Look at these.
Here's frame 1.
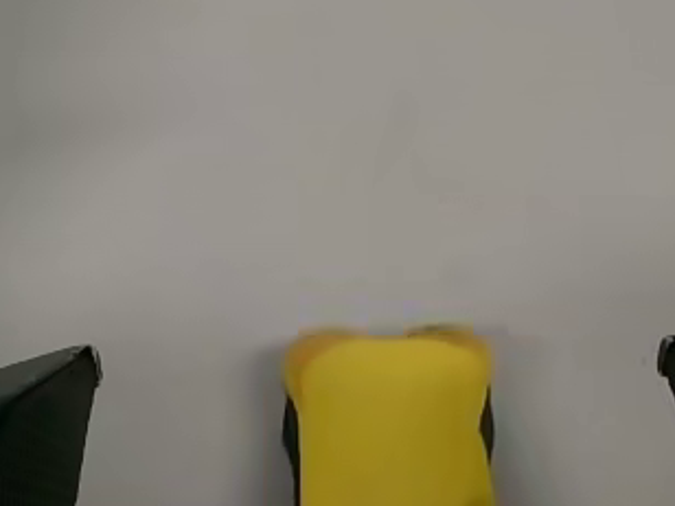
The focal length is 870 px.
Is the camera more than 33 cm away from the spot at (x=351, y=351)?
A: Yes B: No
B
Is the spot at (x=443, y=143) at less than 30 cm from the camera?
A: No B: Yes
B
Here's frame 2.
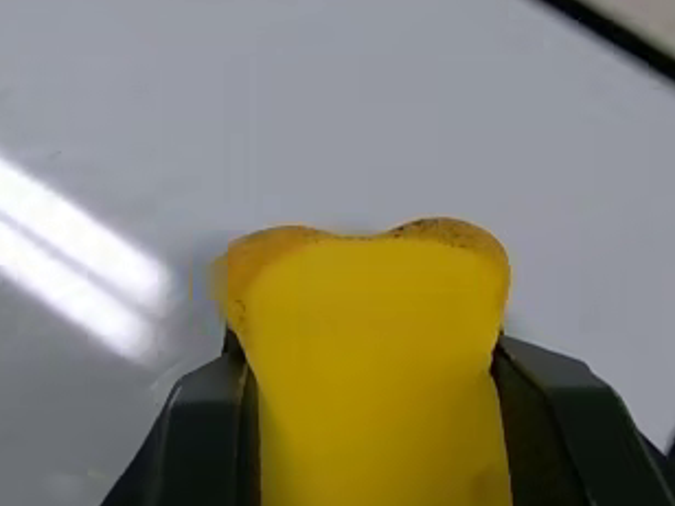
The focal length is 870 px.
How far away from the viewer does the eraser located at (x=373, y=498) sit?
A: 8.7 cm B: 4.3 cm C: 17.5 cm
A
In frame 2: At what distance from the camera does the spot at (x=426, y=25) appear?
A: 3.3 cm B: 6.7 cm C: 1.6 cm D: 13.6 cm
D
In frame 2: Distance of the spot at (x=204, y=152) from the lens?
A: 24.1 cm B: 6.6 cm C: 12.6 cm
C
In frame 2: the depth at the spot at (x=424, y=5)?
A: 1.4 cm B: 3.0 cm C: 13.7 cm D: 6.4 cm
C
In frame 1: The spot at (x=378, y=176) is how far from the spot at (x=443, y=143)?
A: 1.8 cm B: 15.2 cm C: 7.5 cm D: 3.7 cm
A
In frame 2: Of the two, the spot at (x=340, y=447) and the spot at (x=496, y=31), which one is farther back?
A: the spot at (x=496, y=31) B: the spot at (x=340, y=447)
A
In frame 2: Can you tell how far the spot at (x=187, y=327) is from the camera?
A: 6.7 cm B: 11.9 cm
B
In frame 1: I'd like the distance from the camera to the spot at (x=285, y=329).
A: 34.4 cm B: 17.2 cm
B
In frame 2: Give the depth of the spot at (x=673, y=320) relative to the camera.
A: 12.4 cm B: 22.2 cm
A
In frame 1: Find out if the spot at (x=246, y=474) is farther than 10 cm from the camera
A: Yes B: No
A
